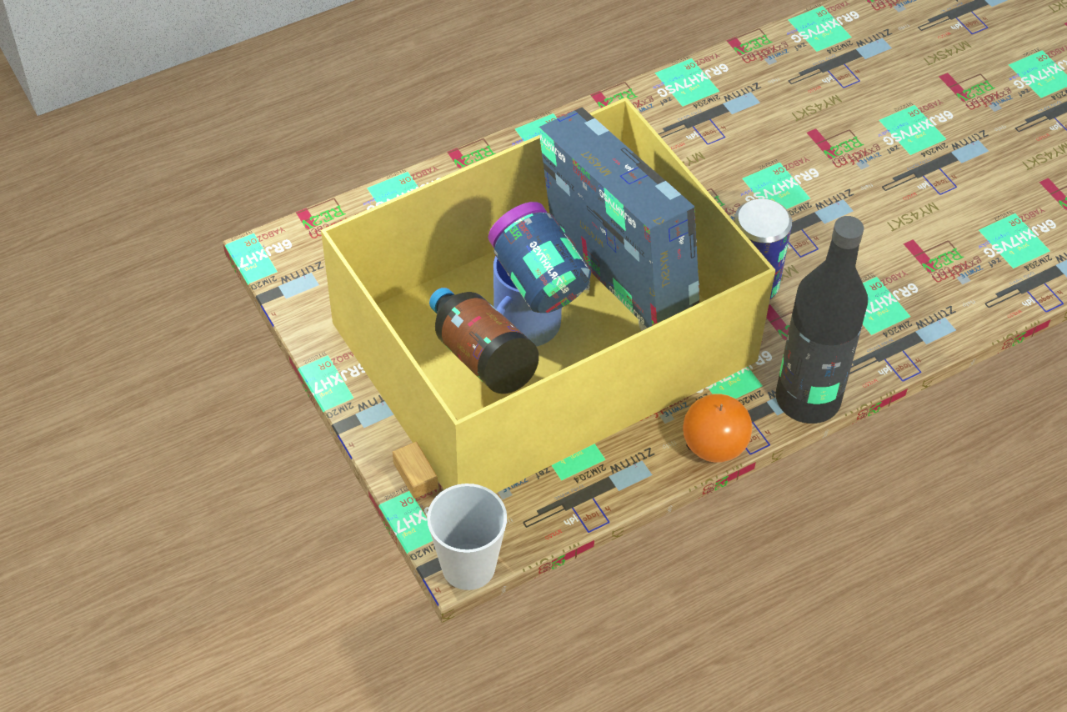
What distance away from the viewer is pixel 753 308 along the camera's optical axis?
2.014 m

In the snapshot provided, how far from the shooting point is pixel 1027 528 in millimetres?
3015

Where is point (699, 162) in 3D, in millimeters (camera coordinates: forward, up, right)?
(2295, 244, 210)

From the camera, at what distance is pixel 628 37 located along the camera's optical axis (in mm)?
3682

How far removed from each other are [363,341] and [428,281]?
16.1 cm

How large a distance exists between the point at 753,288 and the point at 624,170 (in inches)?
7.52

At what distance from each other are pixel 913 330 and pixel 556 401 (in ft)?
1.582

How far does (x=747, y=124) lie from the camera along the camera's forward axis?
2.335 m

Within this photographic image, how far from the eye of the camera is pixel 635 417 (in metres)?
2.051

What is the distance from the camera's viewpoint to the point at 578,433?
2006 mm

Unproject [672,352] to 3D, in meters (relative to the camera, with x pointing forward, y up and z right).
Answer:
(1.986, 0.004, 0.152)

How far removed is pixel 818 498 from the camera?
3.045 metres

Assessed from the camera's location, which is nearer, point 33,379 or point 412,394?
point 412,394

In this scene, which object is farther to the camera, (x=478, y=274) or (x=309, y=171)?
(x=309, y=171)

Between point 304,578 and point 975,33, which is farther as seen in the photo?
point 304,578

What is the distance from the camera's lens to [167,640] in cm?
287.3

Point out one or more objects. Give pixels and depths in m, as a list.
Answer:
- cup [467, 528]: 1.942 m
- box [621, 218]: 1.949 m

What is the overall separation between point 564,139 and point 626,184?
0.359 feet
